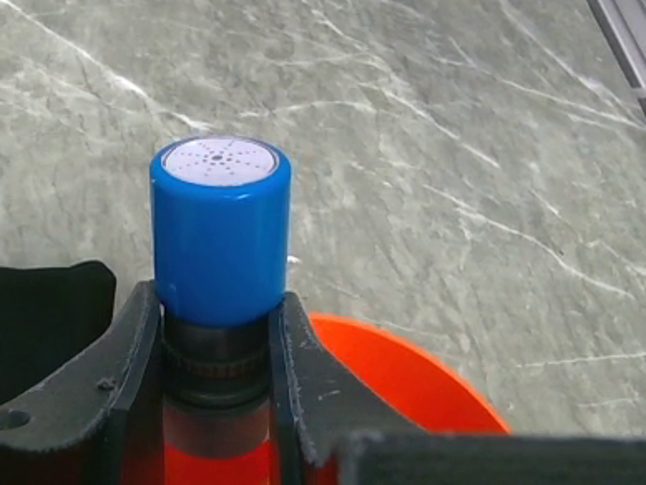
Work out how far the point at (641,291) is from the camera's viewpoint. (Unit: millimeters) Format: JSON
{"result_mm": 390}

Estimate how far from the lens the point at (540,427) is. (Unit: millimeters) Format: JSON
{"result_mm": 321}

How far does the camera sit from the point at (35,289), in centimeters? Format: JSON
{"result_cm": 23.3}

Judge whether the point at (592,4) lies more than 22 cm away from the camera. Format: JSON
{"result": true}

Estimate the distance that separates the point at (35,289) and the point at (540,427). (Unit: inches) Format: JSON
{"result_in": 9.3}

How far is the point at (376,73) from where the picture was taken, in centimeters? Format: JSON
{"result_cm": 40.9}

